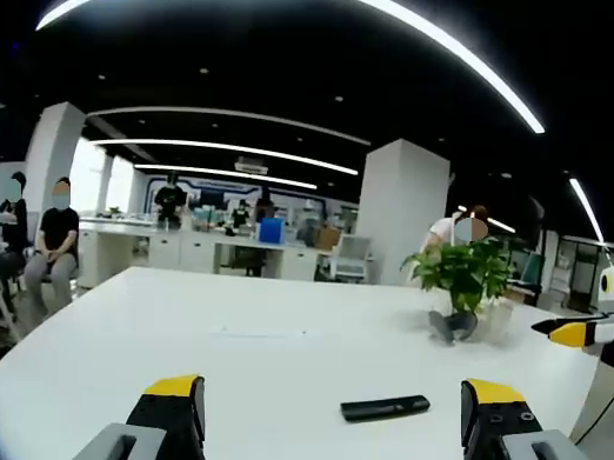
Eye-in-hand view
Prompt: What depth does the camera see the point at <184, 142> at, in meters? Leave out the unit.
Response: 4.034

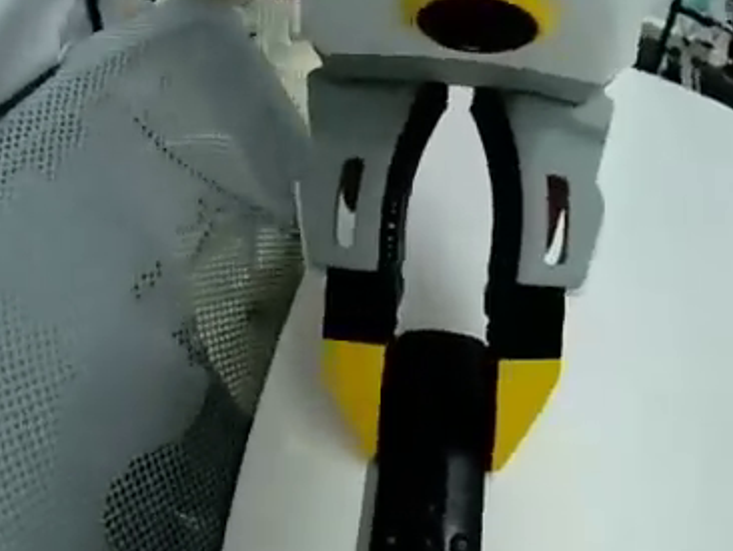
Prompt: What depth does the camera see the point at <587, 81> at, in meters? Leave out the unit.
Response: 0.091

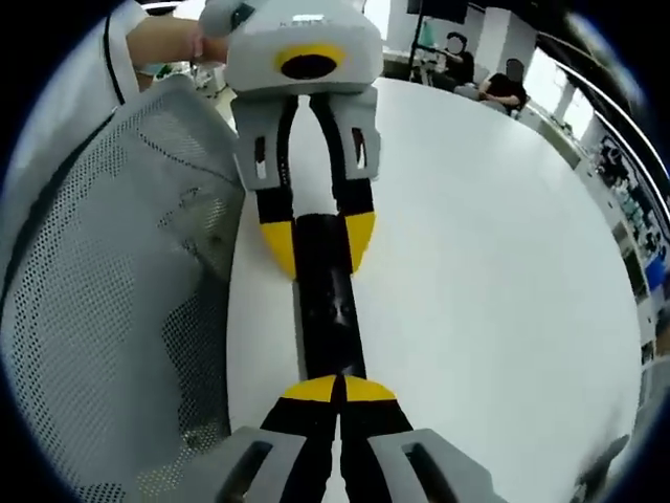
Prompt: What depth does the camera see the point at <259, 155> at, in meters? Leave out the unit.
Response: 0.120

